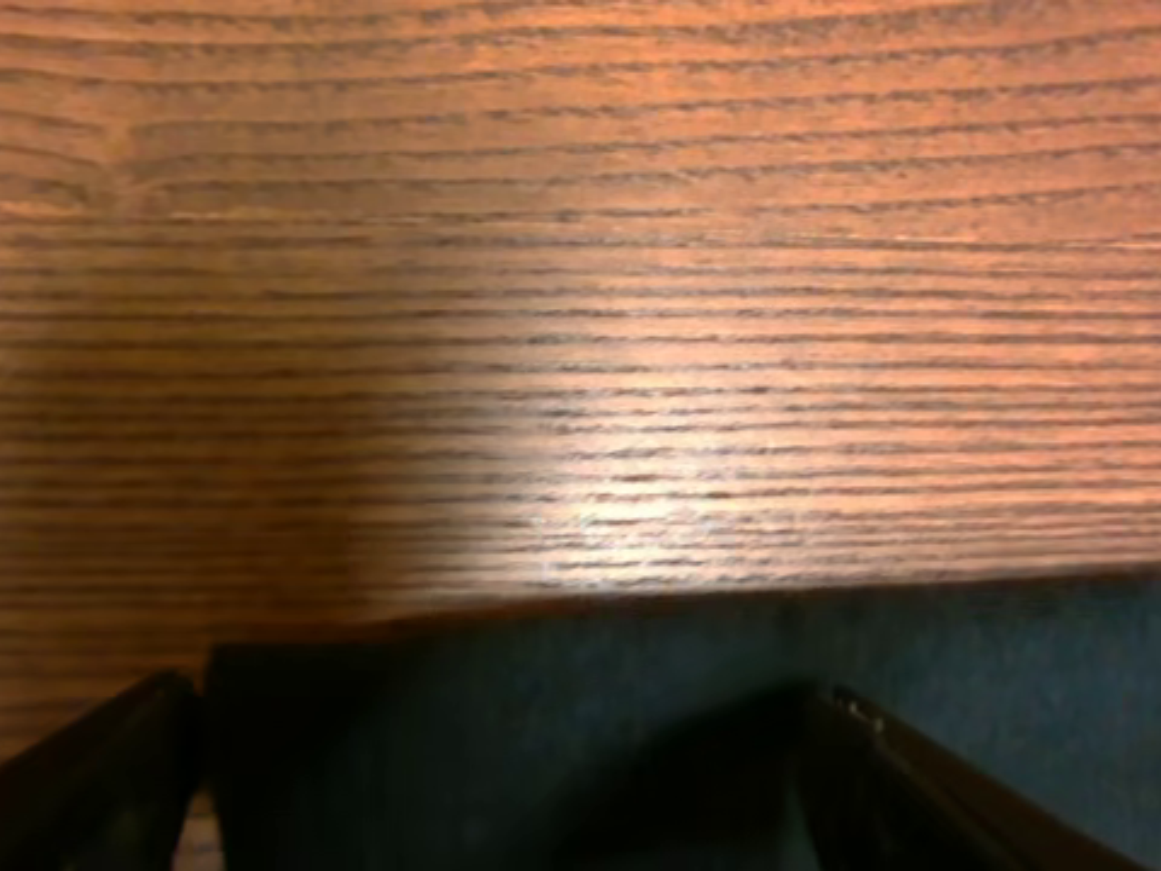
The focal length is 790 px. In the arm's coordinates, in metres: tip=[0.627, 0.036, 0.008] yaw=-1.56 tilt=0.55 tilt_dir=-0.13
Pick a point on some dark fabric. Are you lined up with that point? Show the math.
Dark fabric: at (458, 748)
Spot straight below the gripper: (494, 701)
Gap right in the picture: about -0.005 m
Gap up in the picture: about -0.007 m
Picture right, in the arm's axes = (cos(yaw), sin(yaw)) = (cos(-1.56), sin(-1.56)) = (0.011, -1.000)
Picture up, in the arm's axes = (-sin(yaw), cos(yaw)) = (1.000, 0.011)
Move = gap right * picture right + gap up * picture up = -0.005 * (0.011, -1.000) + (-0.007) * (1.000, 0.011) = (-0.007, 0.005) m
New position = tip + move = (0.627, 0.036) + (-0.007, 0.005) = (0.620, 0.041) m
Length of the move = sqrt((-0.007)^2 + 0.005^2) = 0.009 m
Lined up (within 0.02 m)? 0.009 < 0.02, so yes
